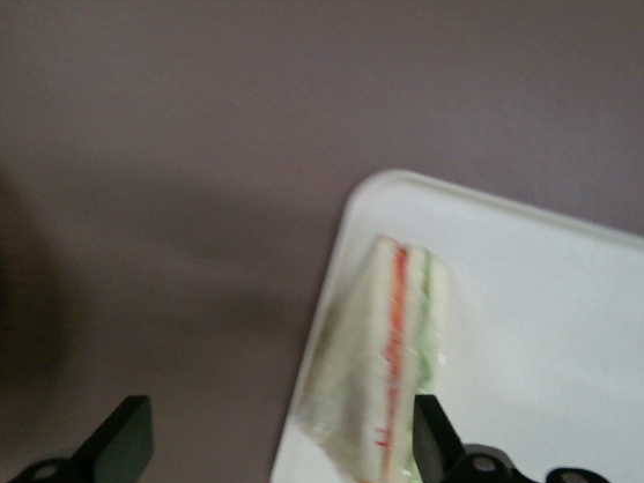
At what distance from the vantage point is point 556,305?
0.299 m

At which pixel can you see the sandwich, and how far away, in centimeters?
[383,357], 29.8 centimeters

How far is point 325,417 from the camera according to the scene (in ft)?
1.035

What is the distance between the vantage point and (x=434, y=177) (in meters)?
0.297

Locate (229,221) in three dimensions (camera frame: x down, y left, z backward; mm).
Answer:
(-14, 64, -315)

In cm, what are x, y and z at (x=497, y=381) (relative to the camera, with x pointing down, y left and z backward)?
(9.9, -12.4, -31.0)

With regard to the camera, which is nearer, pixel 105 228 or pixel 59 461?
pixel 59 461

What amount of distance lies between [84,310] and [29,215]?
3.07 inches

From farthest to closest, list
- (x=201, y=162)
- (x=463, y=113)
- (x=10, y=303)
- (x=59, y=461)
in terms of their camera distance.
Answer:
(x=10, y=303) → (x=201, y=162) → (x=463, y=113) → (x=59, y=461)

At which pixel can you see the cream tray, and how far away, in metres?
(563,305), 0.299 metres

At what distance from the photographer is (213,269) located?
0.320m

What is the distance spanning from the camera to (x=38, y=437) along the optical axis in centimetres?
34.9

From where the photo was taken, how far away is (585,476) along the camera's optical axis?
0.093 m

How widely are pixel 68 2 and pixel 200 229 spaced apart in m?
0.171

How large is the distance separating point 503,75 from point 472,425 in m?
0.241

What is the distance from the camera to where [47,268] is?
0.331m

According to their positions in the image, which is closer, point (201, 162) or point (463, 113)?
point (463, 113)

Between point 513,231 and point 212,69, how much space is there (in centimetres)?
22.8

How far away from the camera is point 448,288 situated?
30.4cm
